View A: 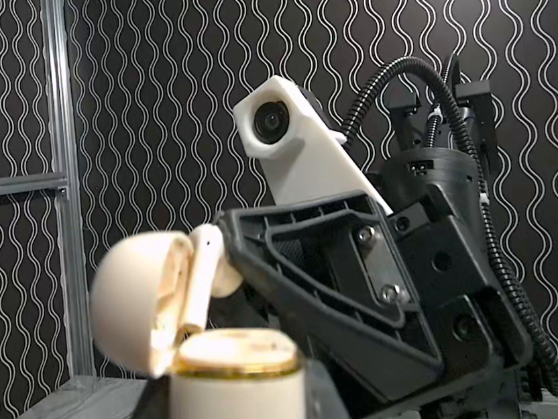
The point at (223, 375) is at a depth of 7.2 centimetres.
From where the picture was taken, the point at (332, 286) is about 16.6 centimetres away.
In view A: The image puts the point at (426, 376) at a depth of 15.2 centimetres.
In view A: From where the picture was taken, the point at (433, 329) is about 16.2 centimetres away.
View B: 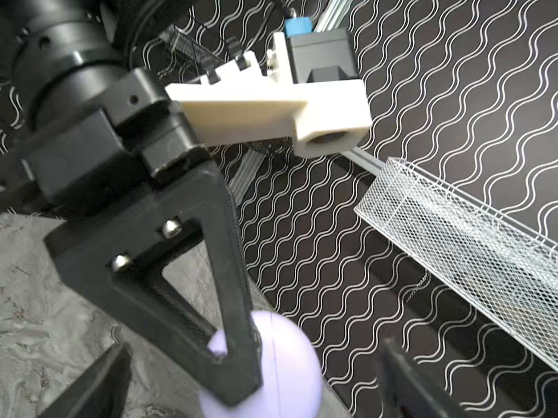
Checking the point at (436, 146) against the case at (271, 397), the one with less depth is the case at (271, 397).
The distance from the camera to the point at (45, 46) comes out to 11.4 centimetres.
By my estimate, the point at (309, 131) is 12.7 centimetres from the camera.
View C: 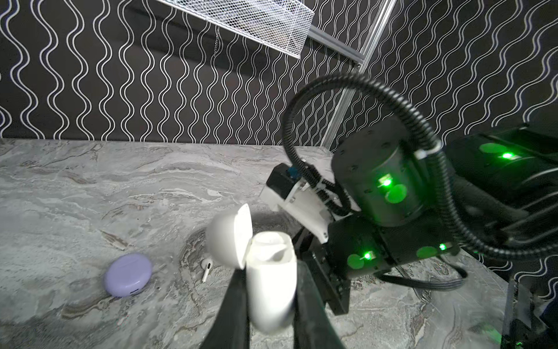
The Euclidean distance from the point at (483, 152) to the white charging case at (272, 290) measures 18.7 centimetres.
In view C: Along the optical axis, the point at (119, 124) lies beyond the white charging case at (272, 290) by 43.4 centimetres.
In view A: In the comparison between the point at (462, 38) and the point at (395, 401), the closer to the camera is the point at (395, 401).
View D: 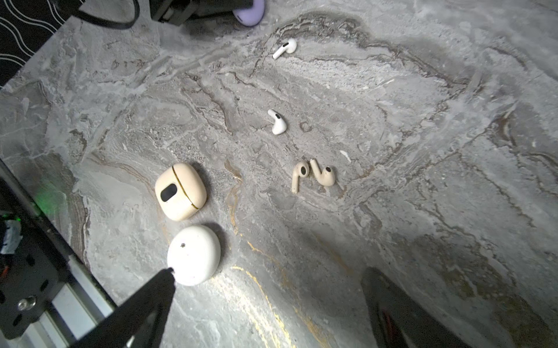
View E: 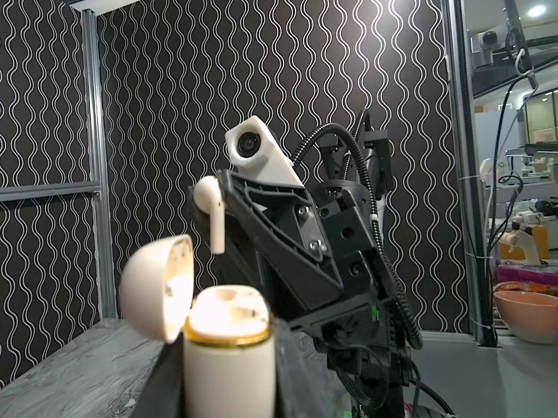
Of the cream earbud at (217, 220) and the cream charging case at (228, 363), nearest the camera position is the cream charging case.
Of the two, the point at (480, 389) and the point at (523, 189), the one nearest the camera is the point at (480, 389).
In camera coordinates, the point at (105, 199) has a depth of 92.7 centimetres.
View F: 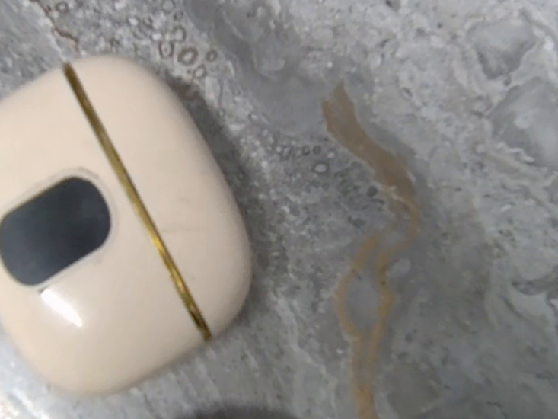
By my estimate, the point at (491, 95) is 11.8 centimetres from the camera.
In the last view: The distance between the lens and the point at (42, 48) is 10.6 centimetres.
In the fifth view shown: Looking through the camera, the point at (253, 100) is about 80.4 centimetres away.
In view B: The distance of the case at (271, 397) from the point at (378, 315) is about 57.2 centimetres.
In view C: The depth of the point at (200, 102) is 59.4 centimetres.
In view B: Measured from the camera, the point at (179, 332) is 10.9 centimetres away.
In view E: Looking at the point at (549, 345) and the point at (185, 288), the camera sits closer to the point at (185, 288).
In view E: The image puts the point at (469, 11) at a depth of 68.6 centimetres.
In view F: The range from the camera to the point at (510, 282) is 11.1 centimetres.
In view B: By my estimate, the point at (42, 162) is 8.3 centimetres from the camera.
